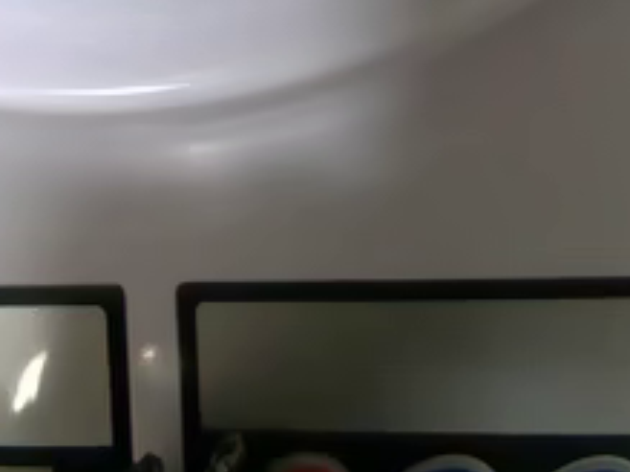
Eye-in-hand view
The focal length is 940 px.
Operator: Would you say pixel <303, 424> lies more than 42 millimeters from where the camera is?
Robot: yes
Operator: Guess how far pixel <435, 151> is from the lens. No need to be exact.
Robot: approximately 93 millimeters
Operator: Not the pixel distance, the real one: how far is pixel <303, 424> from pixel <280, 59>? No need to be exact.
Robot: approximately 37 millimeters
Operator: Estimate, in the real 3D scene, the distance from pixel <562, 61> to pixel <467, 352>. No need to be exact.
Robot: approximately 30 millimeters
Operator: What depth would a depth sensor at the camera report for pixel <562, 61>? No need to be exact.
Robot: approximately 93 millimeters
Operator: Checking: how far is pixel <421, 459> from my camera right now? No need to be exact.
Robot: approximately 96 millimeters
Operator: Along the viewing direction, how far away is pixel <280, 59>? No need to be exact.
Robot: approximately 89 millimeters
